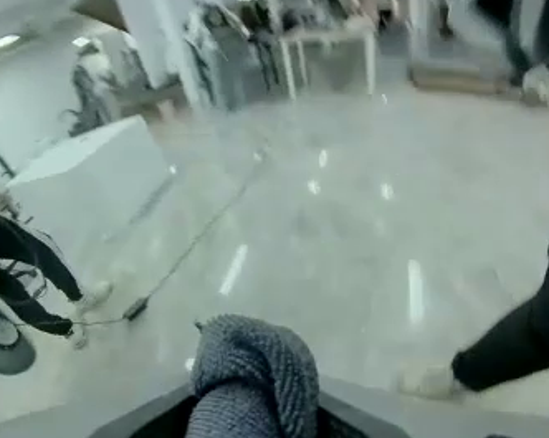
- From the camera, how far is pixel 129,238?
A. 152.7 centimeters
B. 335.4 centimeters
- A
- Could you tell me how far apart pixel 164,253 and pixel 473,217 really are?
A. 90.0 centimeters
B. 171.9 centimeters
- B
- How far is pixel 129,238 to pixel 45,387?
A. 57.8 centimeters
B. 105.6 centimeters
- B
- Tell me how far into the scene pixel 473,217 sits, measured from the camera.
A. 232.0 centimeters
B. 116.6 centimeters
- B
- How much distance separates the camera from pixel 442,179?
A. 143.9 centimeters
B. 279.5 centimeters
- A
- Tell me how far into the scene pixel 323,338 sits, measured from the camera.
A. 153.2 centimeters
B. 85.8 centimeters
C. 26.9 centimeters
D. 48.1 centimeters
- B
